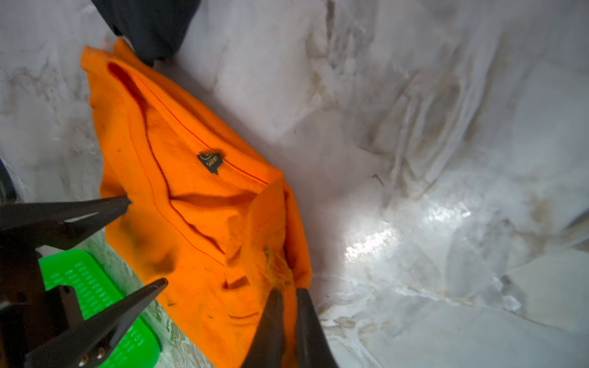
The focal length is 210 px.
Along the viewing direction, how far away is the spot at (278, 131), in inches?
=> Approximately 5.2 in.
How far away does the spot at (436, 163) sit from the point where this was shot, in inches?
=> Approximately 4.0 in.
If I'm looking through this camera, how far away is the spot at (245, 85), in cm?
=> Approximately 13.1 cm.
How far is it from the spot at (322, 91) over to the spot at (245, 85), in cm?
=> Approximately 5.0 cm.
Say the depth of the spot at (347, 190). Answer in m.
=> Approximately 0.125 m.
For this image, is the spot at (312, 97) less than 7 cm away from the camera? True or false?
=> False.
